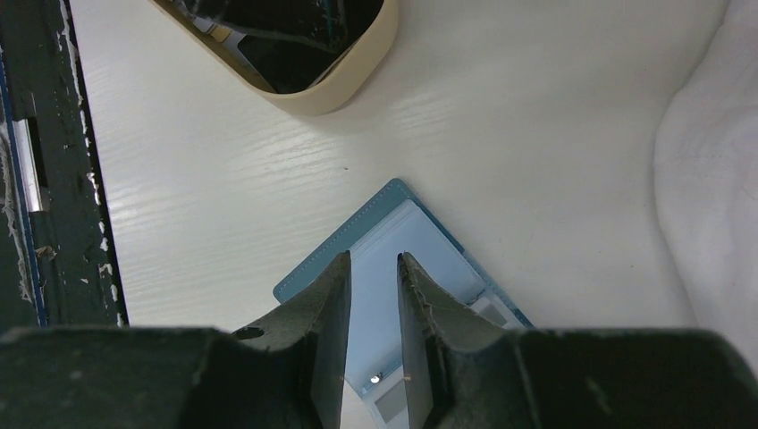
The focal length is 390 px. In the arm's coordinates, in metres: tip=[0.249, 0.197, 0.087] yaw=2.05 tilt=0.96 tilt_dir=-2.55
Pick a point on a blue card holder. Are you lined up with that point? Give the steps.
Blue card holder: pixel (393, 227)
Where the gripper would land if lowered vertically: (395, 252)
Gap right in the picture ~ 0.000 m
Gap up in the picture ~ 0.015 m
Picture right, in the arm's axes = (cos(yaw), sin(yaw)) = (cos(2.05), sin(2.05)) = (-0.461, 0.887)
Picture up, in the arm's axes = (-sin(yaw), cos(yaw)) = (-0.887, -0.461)
Move = gap right * picture right + gap up * picture up = 0.000 * (-0.461, 0.887) + 0.015 * (-0.887, -0.461) = (-0.013, -0.007) m
Target = tip + move = (0.249, 0.197) + (-0.013, -0.007) = (0.236, 0.190) m
Distance to move = sqrt((-0.013)**2 + (-0.007)**2) = 0.015 m
Lined up (within 0.02 m)? 0.015 < 0.02, so yes
